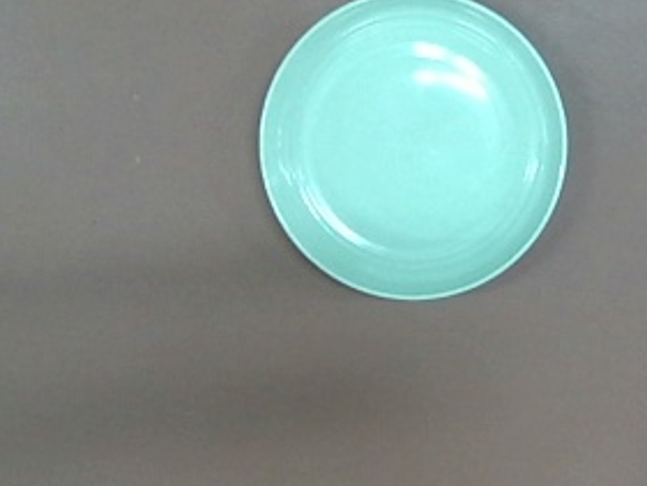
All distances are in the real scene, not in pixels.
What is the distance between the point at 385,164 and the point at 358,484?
0.760ft

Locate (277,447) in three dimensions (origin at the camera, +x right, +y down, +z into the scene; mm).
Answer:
(-32, 148, 645)

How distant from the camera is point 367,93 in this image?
595mm

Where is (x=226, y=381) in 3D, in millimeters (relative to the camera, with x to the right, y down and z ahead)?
(-67, 99, 643)

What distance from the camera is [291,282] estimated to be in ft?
2.050

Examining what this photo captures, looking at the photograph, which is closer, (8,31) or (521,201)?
(521,201)

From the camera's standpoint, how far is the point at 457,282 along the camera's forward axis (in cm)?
58.9

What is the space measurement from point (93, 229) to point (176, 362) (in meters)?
0.110

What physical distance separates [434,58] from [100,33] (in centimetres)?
22.3

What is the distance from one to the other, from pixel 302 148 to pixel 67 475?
0.300 metres

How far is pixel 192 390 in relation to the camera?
648 millimetres

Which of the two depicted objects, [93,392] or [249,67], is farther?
[93,392]

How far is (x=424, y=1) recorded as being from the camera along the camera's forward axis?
567 millimetres

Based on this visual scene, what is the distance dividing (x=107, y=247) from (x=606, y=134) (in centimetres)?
35.1

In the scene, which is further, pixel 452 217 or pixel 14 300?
pixel 14 300

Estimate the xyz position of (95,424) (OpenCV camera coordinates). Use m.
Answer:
(-0.164, 0.133, 0.663)

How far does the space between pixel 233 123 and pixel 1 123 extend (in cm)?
16.1

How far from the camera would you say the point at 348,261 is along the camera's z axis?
0.602 m

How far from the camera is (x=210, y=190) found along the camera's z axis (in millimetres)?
623

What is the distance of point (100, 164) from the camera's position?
24.87 inches

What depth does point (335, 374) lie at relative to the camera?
63.0 centimetres
